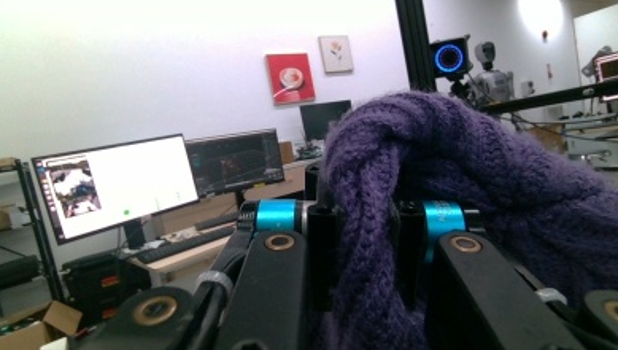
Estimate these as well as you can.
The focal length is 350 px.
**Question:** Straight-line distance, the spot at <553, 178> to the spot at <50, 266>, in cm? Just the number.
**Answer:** 305.9

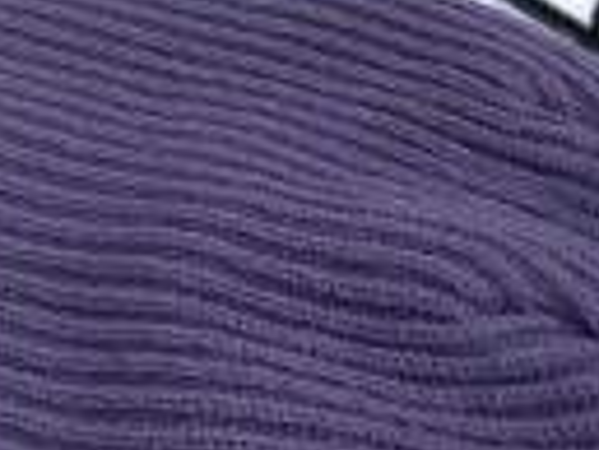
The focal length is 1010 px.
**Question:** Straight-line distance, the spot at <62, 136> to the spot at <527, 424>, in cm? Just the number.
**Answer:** 10.7

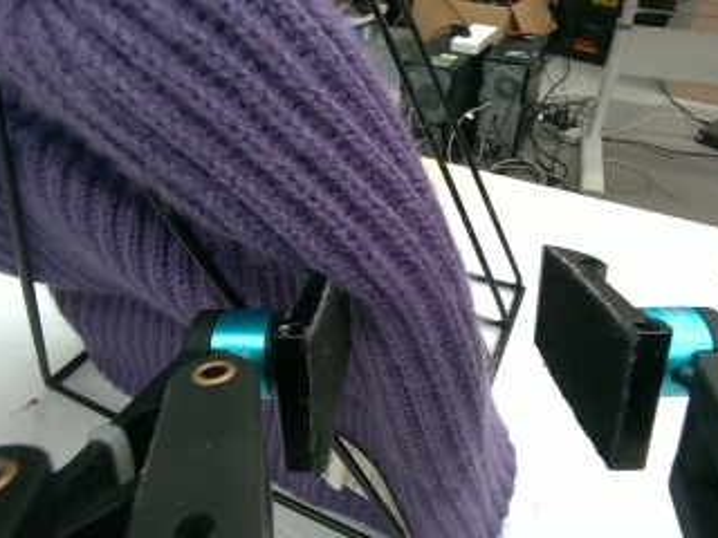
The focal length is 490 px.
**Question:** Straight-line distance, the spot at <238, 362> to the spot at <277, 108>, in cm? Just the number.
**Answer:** 5.3

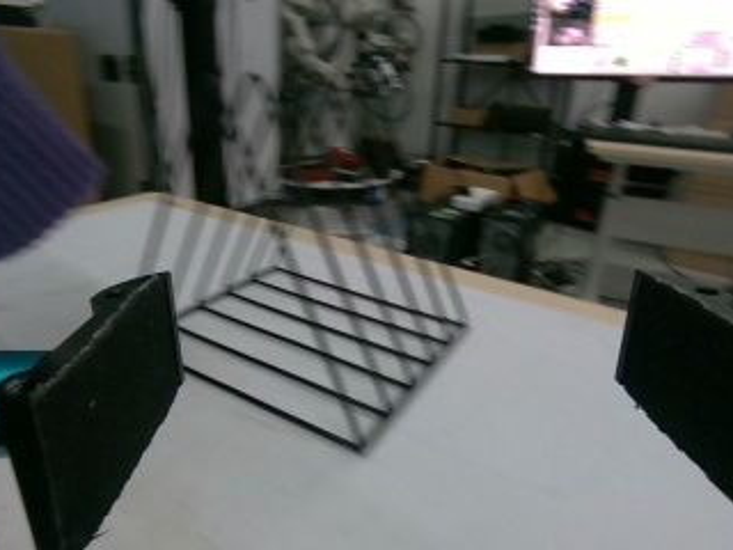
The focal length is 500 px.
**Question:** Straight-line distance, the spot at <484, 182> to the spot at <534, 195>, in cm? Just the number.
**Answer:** 29.3

